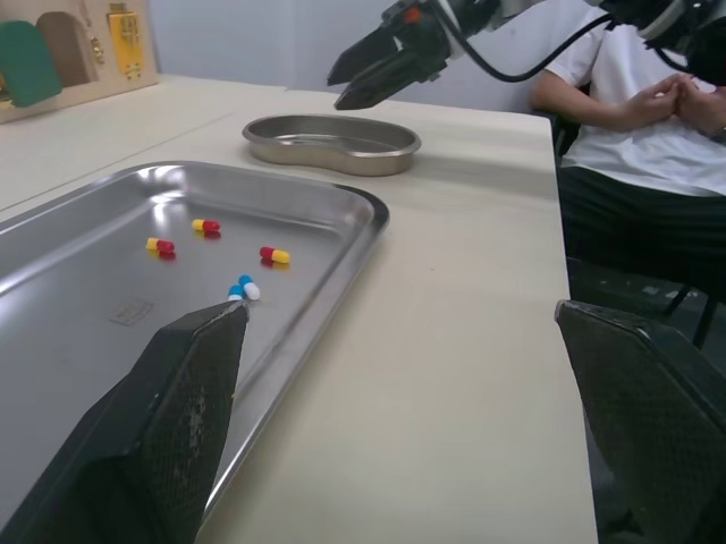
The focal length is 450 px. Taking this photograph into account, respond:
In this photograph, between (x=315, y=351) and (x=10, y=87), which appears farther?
(x=10, y=87)

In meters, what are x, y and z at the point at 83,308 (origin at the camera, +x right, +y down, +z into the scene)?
(-0.149, 0.019, 0.232)

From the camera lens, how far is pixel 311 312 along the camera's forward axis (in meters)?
0.203

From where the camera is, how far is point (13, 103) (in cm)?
49.3

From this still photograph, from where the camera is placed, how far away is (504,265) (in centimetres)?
29.0

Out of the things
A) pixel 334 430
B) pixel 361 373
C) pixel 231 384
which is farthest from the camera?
pixel 361 373

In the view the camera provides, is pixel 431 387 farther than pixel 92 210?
No

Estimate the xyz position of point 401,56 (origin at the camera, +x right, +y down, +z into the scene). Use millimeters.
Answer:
(28, -175, 358)

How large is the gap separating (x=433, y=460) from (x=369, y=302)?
101 millimetres

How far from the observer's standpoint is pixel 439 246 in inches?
12.00

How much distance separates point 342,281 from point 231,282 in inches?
2.92

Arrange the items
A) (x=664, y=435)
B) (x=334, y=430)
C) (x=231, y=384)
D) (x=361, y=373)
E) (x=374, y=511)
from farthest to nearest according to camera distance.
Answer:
(x=361, y=373) > (x=334, y=430) > (x=374, y=511) > (x=231, y=384) > (x=664, y=435)

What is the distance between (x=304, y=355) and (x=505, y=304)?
5.08 inches

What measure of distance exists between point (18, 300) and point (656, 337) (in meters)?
0.284

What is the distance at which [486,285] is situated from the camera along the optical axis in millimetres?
269

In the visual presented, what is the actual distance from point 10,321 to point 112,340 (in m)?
0.058

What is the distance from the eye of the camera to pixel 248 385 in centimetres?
19.1

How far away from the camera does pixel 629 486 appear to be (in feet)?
0.249

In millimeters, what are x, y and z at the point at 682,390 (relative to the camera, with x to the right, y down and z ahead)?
(46, 17, 64)

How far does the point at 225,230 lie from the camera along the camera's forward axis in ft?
1.013

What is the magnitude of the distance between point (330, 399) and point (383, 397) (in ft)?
0.075

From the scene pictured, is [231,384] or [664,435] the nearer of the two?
[664,435]

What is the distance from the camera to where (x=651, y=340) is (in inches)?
2.87
